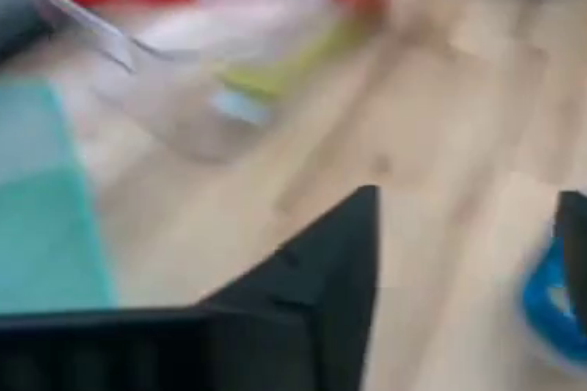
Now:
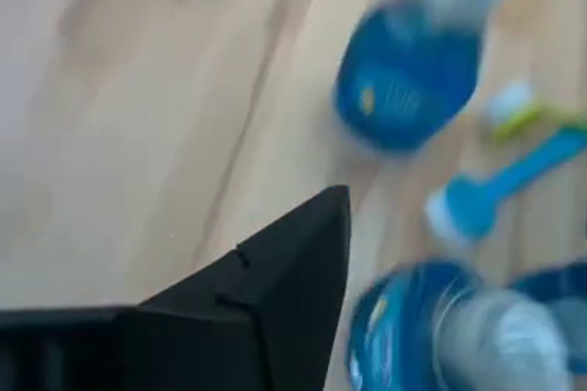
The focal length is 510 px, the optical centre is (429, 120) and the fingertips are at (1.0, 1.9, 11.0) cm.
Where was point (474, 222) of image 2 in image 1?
out of view
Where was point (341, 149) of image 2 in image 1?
[525, 354]
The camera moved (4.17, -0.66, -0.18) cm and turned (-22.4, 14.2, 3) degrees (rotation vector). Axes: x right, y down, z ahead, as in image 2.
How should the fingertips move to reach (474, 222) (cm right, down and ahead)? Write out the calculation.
Same point in image 1: out of view, so can't triangulate
Depth by eye ≈ 32.6 cm
Right of the camera = (x - centre x) · depth / focal length = (474 - 429) · 32.6 / 510 = 2.9 cm
Down from the camera = (y - centre y) · depth / focal length = (222 - 120) · 32.6 / 510 = 6.5 cm
Offset = (right, down, depth) - fingertips = (2.9, 6.5, 32.6) - (1.0, 1.9, 11.0) = (1.9, 4.6, 21.6) cm
Between the fingers? no
